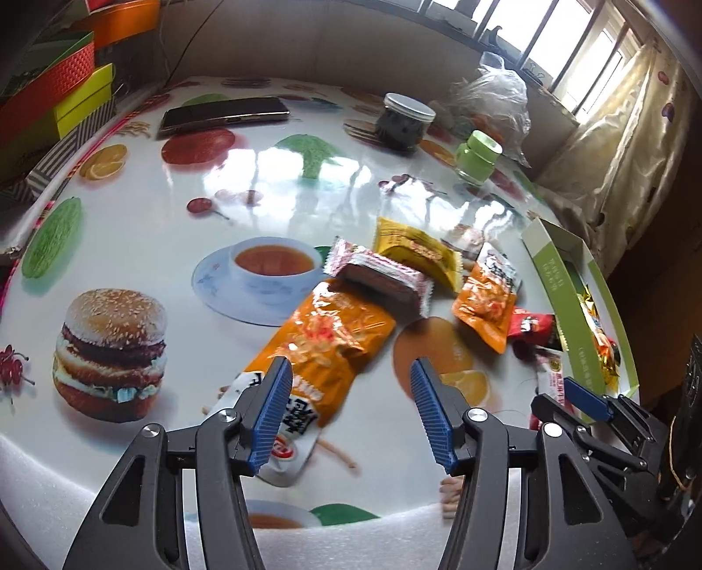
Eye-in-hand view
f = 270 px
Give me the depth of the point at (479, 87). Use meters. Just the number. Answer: 0.343
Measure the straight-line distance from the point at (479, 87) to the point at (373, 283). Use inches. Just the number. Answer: 18.6
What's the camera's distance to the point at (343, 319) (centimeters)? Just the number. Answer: 15.5
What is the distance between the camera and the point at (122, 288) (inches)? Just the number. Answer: 5.0
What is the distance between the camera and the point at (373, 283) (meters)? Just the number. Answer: 0.170
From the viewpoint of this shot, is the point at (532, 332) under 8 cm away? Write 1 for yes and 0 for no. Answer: 0
